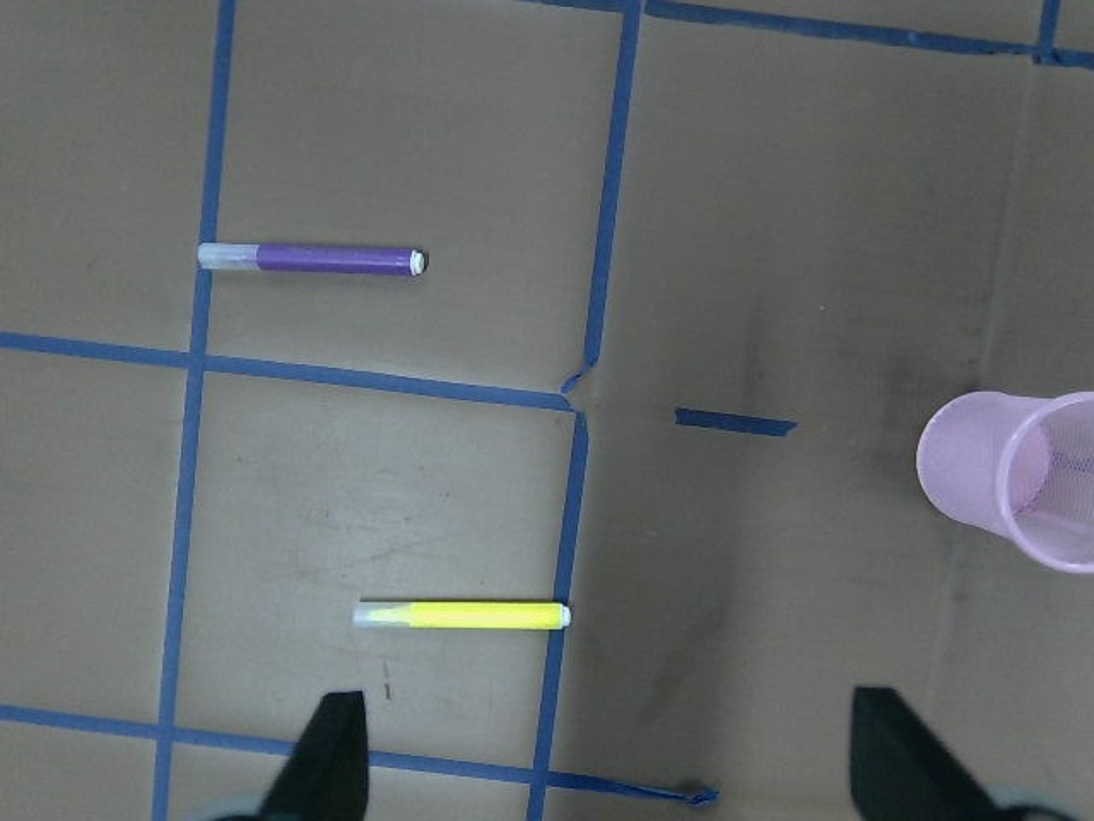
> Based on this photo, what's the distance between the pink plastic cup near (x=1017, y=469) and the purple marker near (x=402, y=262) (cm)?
39.2 cm.
